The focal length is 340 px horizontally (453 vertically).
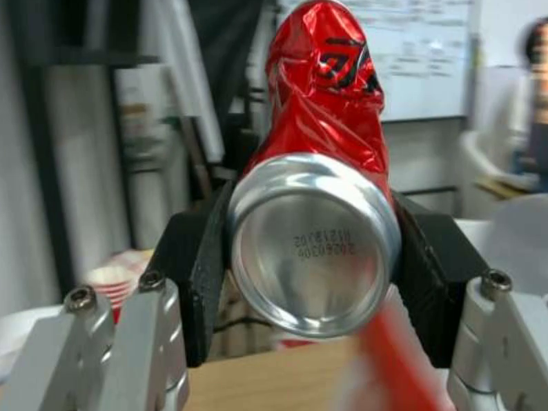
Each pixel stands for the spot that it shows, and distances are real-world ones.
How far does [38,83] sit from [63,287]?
312 mm

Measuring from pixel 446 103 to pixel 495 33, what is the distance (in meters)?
0.567

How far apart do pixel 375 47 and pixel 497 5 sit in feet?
3.546

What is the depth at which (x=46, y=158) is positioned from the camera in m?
0.635

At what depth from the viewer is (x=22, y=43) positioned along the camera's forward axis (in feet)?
1.851

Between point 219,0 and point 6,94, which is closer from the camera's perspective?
point 6,94

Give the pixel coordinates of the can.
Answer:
[323, 154]

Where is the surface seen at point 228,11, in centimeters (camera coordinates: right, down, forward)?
(-14.3, -46.1, 104.8)

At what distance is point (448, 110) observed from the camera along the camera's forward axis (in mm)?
2619

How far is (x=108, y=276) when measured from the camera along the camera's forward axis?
101.0cm

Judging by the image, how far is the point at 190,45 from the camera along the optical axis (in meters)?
0.940

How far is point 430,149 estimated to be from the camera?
284.6 centimetres

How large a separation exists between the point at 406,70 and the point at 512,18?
98.3cm

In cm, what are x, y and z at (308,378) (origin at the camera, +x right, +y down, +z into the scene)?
(5.9, 22.2, 57.2)

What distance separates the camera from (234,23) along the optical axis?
107.0 cm

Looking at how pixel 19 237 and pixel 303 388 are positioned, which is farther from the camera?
pixel 19 237

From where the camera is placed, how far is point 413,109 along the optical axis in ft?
8.329

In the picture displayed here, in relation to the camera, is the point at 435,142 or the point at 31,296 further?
the point at 435,142
